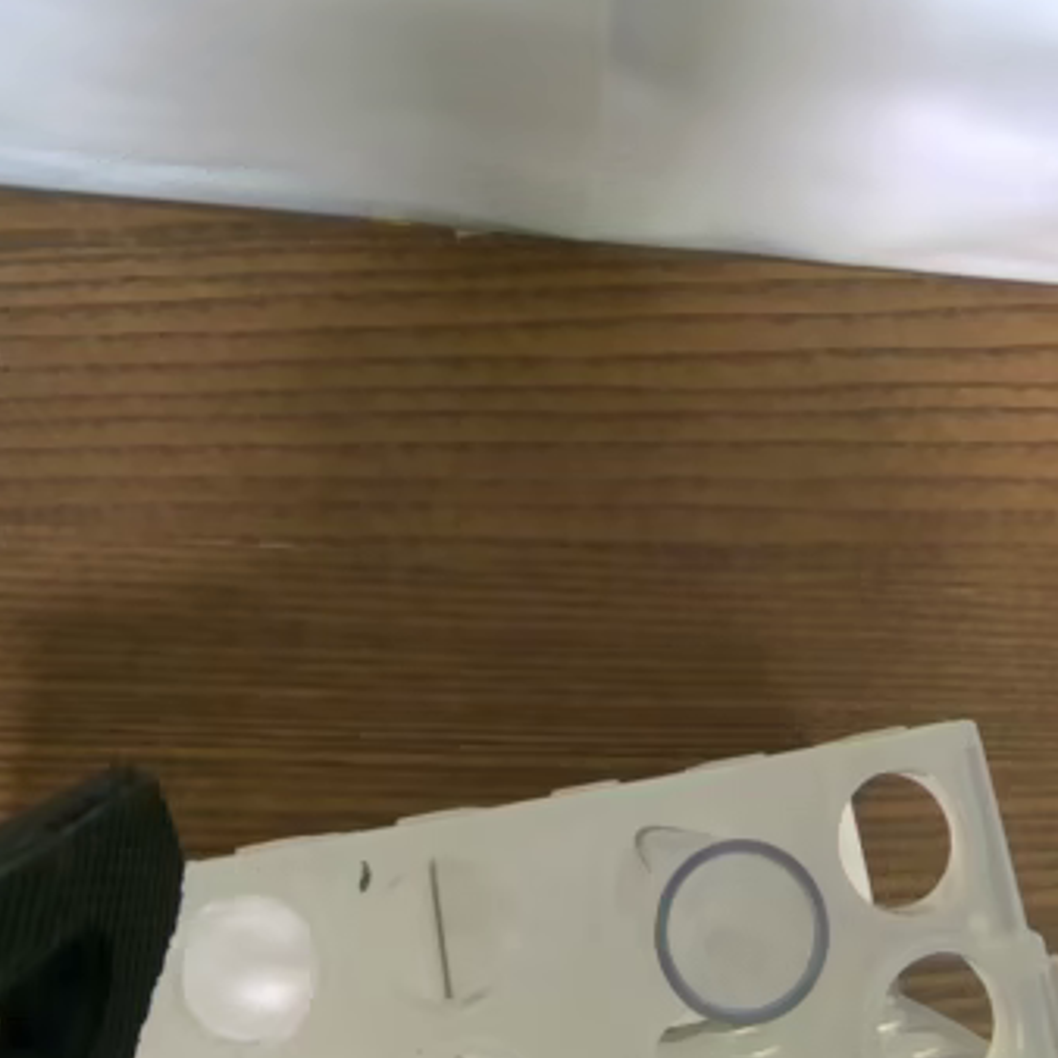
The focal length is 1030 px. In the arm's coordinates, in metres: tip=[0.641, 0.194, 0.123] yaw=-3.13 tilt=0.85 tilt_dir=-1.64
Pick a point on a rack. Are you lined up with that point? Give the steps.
Rack: pixel (599, 943)
Going straight down, the gripper lands at: (632, 850)
Offset right in the picture ~ -0.004 m
Offset up in the picture ~ -0.012 m
Picture right, in the arm's axes = (cos(yaw), sin(yaw)) = (cos(-3.13), sin(-3.13)) = (-1.000, -0.012)
Picture up, in the arm's axes = (-sin(yaw), cos(yaw)) = (0.012, -1.000)
Move = offset right * picture right + offset up * picture up = -0.004 * (-1.000, -0.012) + (-0.012) * (0.012, -1.000) = (0.004, 0.012) m
New position = tip + move = (0.641, 0.194) + (0.004, 0.012) = (0.645, 0.206) m
Distance to move = sqrt(0.004**2 + 0.012**2) = 0.013 m
Lined up (within 0.02 m)? 0.013 < 0.02, so yes
